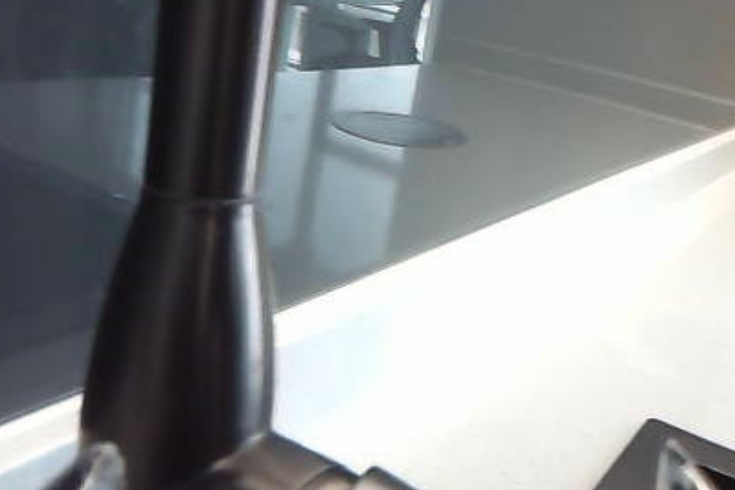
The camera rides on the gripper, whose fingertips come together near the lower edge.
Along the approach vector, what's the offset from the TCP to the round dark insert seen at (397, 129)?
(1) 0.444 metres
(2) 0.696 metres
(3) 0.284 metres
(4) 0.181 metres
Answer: (3)
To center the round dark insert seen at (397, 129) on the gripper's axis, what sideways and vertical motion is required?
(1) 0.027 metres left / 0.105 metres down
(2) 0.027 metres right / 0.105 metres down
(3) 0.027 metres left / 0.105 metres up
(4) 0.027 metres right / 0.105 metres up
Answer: (1)
